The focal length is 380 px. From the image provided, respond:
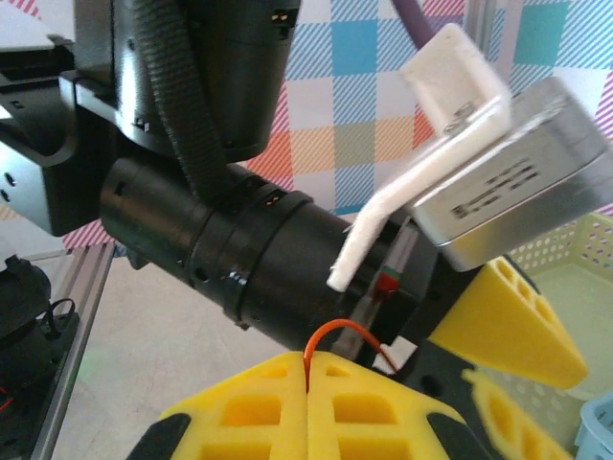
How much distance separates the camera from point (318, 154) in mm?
732

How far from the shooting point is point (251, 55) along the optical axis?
0.11m

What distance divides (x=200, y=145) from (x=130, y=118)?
26mm

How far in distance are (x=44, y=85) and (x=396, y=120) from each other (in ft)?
2.21

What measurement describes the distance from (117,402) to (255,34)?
40.0cm

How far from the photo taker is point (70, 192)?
151 millimetres

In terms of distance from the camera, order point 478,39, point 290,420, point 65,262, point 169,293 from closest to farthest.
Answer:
point 290,420 → point 169,293 → point 65,262 → point 478,39

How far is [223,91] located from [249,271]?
2.32 inches

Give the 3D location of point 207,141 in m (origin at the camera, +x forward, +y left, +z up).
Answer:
(0.118, 0.030, 0.028)

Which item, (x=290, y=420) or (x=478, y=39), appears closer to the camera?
(x=290, y=420)

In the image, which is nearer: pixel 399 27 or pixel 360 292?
pixel 360 292

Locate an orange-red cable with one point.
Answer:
[337, 324]

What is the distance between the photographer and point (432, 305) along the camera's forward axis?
0.16 m

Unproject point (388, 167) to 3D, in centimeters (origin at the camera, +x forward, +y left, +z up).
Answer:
(78.9, -18.1, 13.4)

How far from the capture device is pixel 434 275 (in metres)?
0.16

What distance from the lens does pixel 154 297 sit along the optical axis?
1.751 feet

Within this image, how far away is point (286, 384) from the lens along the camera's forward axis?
0.07 m

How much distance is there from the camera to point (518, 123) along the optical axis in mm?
81
